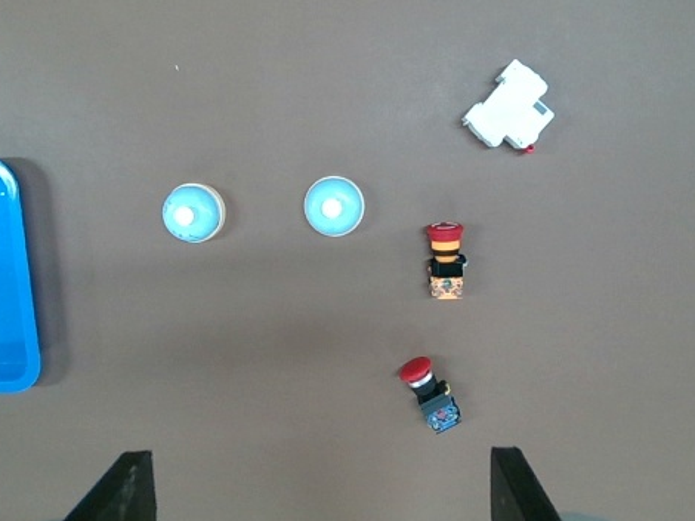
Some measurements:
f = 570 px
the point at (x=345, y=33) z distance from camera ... 586 mm
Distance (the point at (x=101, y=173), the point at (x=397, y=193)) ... 326 mm
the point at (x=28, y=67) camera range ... 618 mm
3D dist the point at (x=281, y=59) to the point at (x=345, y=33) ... 72 mm
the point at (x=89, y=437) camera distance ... 692 mm
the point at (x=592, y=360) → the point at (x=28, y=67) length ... 694 mm
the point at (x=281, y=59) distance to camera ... 596 mm
